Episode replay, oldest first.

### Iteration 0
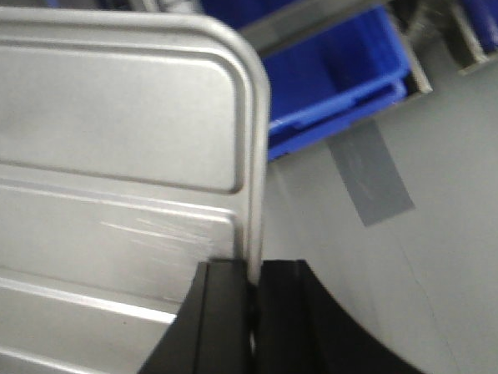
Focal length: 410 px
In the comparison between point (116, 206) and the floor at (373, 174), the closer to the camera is point (116, 206).

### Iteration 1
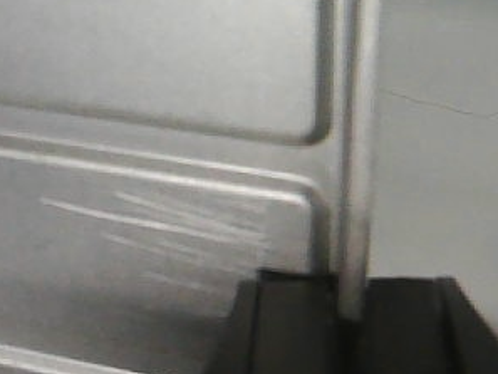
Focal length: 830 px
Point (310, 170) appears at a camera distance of eleven centimetres.

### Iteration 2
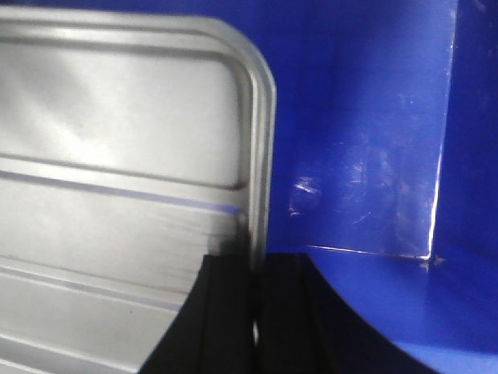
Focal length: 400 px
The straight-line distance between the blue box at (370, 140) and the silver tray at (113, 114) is twenty-four centimetres.
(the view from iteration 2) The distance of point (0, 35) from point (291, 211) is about twenty-four centimetres.
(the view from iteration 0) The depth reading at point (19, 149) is twelve centimetres.
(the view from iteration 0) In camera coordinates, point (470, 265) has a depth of ninety-six centimetres.
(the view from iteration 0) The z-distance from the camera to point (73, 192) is thirteen centimetres.
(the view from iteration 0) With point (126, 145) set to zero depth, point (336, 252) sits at ninety centimetres.
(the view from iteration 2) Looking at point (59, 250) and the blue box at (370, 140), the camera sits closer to point (59, 250).
